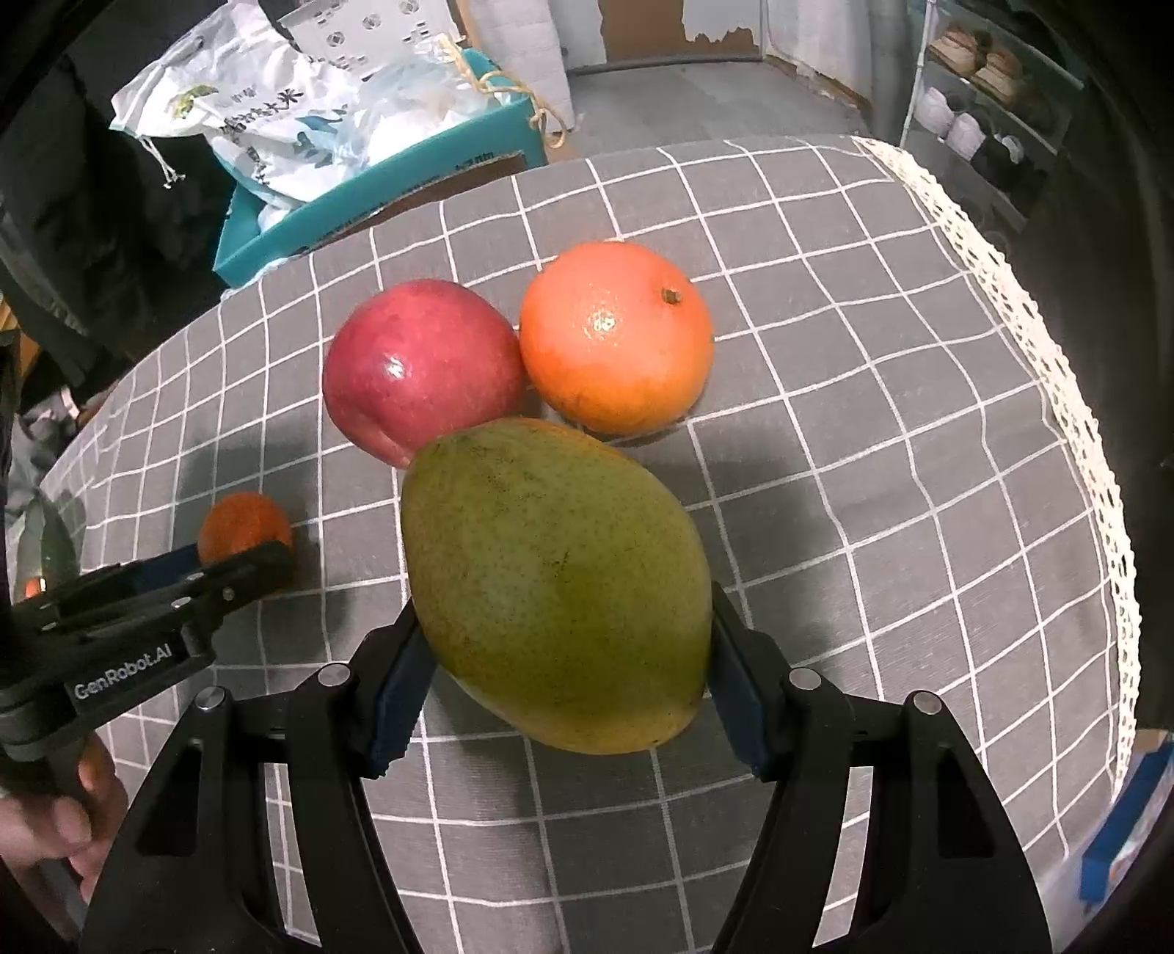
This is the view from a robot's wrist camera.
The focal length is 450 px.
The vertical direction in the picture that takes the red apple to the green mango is down.
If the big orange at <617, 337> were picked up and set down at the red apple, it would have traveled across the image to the left.
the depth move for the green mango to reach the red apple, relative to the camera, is farther
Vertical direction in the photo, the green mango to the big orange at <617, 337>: up.
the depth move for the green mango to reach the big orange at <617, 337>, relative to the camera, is farther
